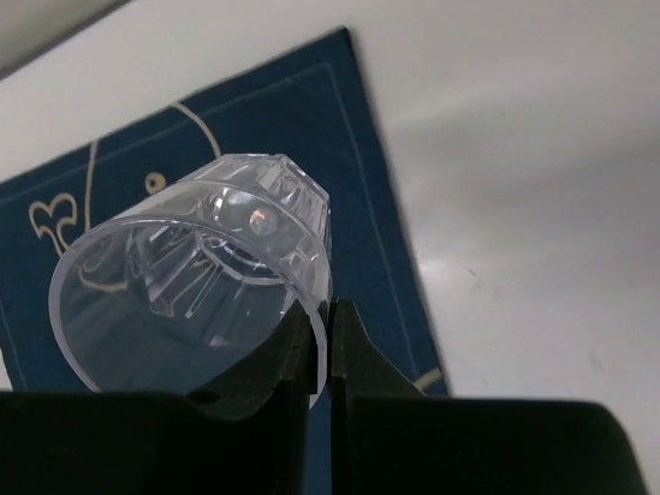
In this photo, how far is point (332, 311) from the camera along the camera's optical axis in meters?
0.14

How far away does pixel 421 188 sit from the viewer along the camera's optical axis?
32.4cm

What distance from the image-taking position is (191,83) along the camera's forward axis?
15.14 inches

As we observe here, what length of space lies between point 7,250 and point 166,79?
0.26 m

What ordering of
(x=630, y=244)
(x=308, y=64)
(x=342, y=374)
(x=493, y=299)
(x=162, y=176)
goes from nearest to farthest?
(x=342, y=374), (x=630, y=244), (x=493, y=299), (x=308, y=64), (x=162, y=176)

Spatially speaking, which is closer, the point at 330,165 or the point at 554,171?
the point at 554,171

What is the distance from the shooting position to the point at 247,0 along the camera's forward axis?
358 mm

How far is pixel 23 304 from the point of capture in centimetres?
49.0

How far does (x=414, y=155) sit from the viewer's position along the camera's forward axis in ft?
1.06

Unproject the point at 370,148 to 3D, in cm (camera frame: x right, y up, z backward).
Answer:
(2.9, 7.0, -33.3)

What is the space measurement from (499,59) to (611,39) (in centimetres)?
6.3

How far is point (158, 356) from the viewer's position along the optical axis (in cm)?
17.5

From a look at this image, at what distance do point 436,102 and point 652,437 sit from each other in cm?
25.6

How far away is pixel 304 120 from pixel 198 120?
0.303 ft

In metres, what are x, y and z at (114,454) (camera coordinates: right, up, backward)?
(-0.014, -0.014, -0.032)

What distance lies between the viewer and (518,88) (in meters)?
0.29

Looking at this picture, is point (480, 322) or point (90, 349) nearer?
point (90, 349)

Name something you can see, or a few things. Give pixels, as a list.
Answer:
- glass [189,282]
